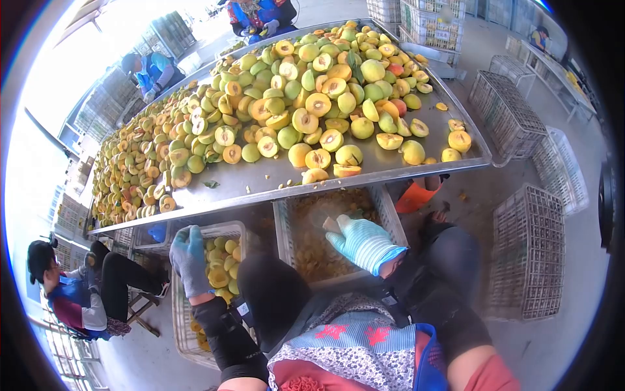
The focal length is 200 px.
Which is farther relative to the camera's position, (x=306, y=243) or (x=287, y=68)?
(x=306, y=243)

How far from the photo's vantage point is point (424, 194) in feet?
1.91

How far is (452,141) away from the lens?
14.93 inches

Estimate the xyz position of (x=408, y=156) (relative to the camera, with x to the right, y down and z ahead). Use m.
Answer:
(0.224, -0.104, 0.411)

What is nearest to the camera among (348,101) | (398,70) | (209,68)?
(348,101)

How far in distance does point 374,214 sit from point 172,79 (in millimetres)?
1959

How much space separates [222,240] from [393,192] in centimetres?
62.0

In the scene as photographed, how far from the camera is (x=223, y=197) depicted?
0.51 metres

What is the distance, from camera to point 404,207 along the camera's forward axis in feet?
2.30

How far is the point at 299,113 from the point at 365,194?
18.46 inches

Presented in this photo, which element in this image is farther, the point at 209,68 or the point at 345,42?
the point at 209,68

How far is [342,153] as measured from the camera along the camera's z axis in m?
0.44

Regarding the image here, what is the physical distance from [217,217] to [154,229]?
32.4 centimetres

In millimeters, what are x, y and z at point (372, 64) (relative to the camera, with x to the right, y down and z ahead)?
(168, -376, 430)

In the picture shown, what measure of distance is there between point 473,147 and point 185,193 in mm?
871

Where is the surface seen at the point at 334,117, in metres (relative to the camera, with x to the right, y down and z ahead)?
(0.064, -0.227, 0.496)

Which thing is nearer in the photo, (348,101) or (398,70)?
(348,101)

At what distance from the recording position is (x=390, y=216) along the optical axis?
526mm

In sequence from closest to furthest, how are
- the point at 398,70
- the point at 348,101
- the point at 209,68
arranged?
the point at 348,101 → the point at 398,70 → the point at 209,68

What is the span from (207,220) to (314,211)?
556 millimetres

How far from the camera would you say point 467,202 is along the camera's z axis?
698 mm

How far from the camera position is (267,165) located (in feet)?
1.71

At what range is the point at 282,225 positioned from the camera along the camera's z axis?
606 mm
